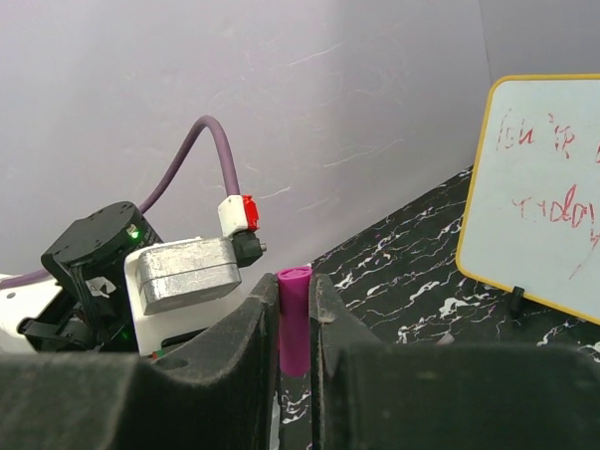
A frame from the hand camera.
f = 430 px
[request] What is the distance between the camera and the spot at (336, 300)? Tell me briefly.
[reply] It's 11.4 cm away.
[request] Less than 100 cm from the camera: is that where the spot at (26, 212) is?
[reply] Yep
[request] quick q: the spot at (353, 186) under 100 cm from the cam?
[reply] Yep
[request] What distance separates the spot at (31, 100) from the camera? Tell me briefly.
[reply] Looks like 59.3 cm.
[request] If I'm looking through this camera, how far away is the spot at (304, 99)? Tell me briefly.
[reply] Depth: 71.7 cm.
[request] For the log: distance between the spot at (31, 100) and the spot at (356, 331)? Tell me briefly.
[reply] The distance is about 65.4 cm.
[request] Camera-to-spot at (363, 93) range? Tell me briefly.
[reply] I'd say 74.7 cm.
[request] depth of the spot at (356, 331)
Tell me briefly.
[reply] The spot at (356, 331) sits about 9.1 cm away.
